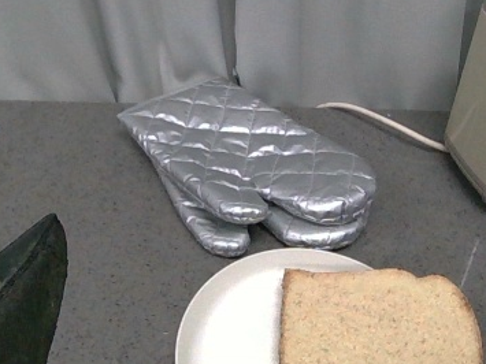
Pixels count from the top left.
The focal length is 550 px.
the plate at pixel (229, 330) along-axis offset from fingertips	20 centimeters
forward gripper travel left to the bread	18 centimeters
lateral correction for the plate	Left
